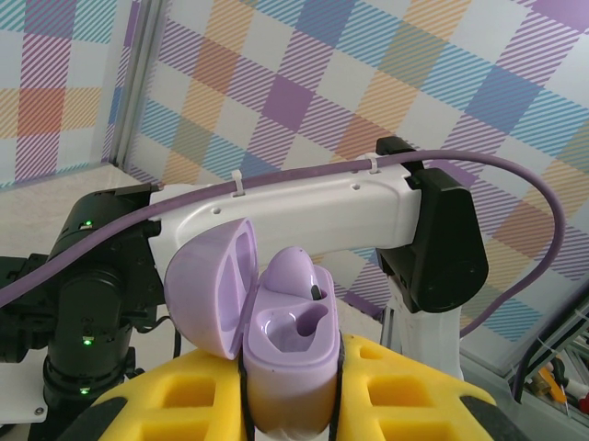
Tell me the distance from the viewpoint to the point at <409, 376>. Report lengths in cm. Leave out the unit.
6.6
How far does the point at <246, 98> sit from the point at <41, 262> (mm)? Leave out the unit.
598
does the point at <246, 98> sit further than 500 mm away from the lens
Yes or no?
Yes.
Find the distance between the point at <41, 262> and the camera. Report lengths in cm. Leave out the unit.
24.9
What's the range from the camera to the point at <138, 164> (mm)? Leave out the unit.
906
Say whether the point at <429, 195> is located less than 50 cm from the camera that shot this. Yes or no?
Yes.
